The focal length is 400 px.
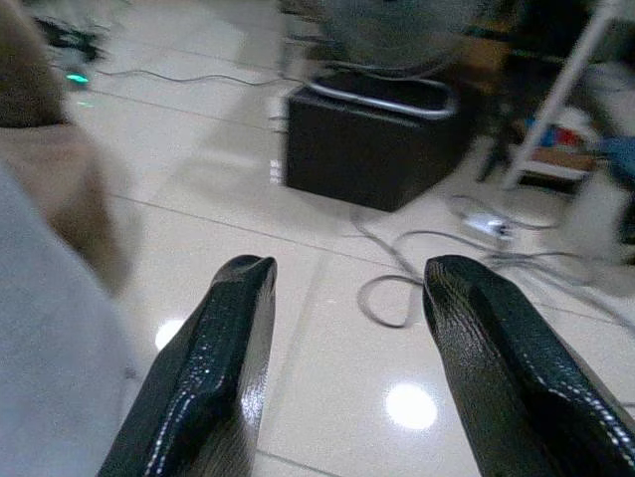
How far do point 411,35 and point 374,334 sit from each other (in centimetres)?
69.7

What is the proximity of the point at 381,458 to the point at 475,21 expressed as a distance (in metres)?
0.93

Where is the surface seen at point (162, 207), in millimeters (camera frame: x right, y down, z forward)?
(-441, -87, 1158)

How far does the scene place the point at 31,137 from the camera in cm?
87.6

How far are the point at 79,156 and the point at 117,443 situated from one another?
0.98 meters

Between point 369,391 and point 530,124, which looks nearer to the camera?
point 369,391

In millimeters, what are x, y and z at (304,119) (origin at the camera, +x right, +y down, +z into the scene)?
(-36, -314, 1077)

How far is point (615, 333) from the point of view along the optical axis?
0.97 m

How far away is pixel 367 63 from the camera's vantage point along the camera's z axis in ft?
3.37

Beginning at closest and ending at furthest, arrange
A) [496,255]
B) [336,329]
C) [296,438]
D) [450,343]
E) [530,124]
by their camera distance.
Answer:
[450,343] → [296,438] → [336,329] → [496,255] → [530,124]

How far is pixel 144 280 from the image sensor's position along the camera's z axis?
0.98 metres

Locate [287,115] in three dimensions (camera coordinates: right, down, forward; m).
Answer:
(-0.081, -0.329, 1.085)

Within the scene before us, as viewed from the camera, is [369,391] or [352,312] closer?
[369,391]

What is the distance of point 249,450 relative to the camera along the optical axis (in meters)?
0.07

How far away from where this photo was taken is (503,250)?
1.13 meters

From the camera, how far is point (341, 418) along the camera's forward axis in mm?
814

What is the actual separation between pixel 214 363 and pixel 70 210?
36.65 inches

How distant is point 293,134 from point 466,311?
1092 mm

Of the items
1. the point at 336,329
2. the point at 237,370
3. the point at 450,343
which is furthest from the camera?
the point at 336,329

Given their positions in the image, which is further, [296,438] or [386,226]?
[386,226]

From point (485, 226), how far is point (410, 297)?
0.33m

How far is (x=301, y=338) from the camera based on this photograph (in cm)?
92.0

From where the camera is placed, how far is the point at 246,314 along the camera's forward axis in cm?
7.0
